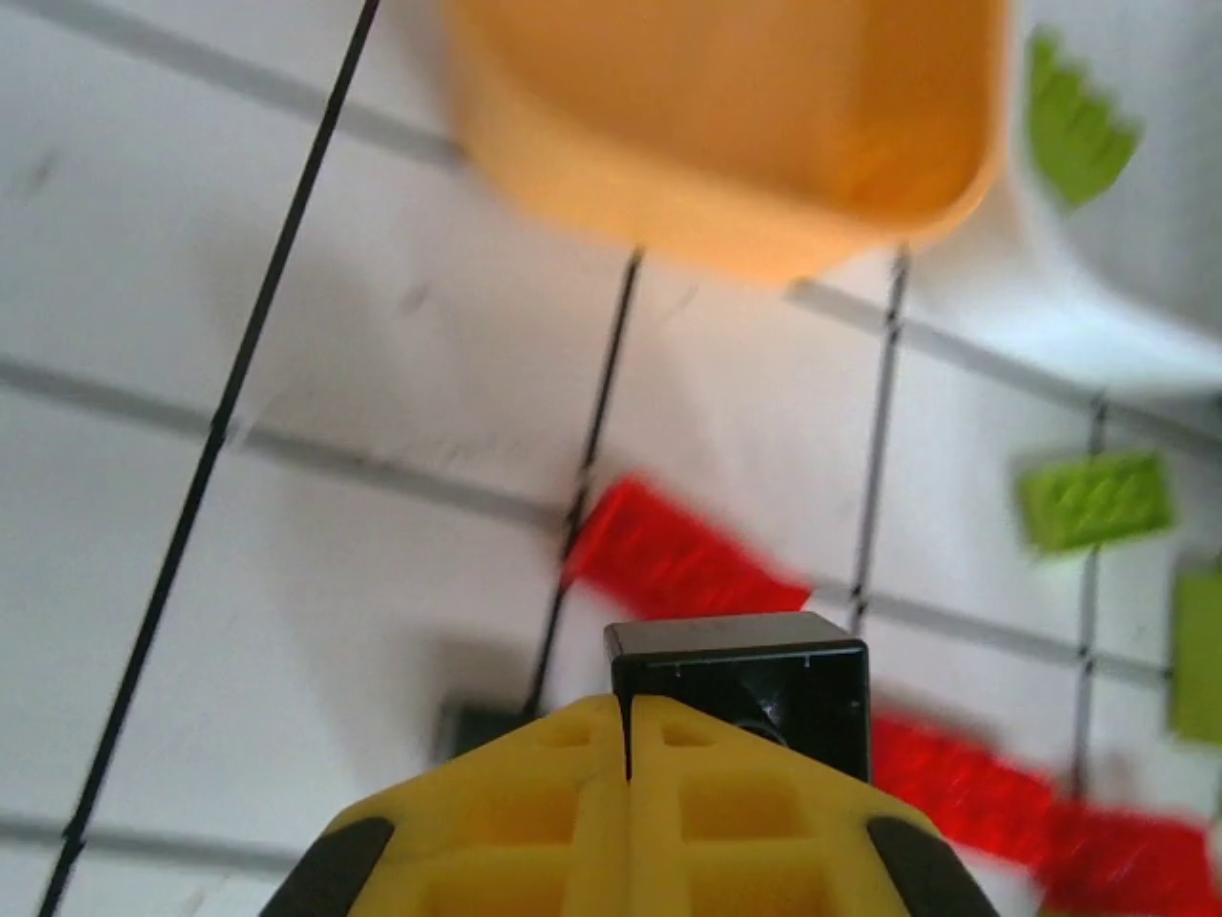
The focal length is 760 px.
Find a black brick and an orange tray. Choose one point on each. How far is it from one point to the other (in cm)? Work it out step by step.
Black brick: at (747, 667), depth ≈ 9.9 cm
Orange tray: at (726, 117), depth ≈ 26.0 cm
Difference across the image ≈ 14.8 cm
Depth difference = 26.0 − 9.9 = 16.1 cm
Straight-line distance = √(difference across the image² + depth difference²) = √(14.8² + 16.1²) = 21.9 cm
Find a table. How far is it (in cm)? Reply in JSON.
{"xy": [287, 574], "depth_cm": 19.6}
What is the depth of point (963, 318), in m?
0.27
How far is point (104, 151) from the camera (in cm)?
19.9
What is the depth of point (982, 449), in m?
0.28
